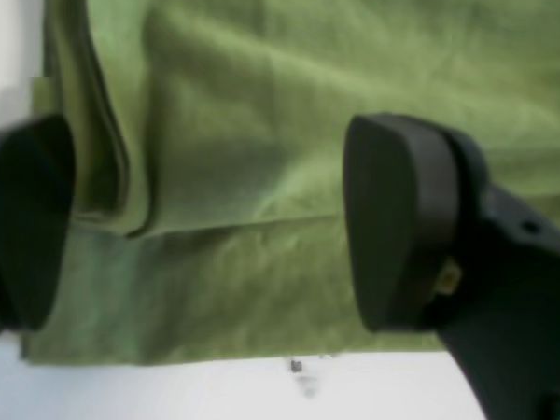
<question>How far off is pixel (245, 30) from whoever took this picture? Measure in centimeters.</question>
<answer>Estimated at 15.3 centimeters.</answer>
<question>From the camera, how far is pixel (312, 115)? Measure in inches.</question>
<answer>5.6 inches or so.</answer>
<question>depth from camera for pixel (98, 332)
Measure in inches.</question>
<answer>The depth is 5.9 inches.</answer>
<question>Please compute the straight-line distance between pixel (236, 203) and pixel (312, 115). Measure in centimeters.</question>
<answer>Straight line: 3.2 centimeters.</answer>
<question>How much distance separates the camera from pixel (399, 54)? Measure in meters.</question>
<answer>I'd estimate 0.162 meters.</answer>
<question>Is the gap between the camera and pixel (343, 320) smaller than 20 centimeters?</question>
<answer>yep</answer>
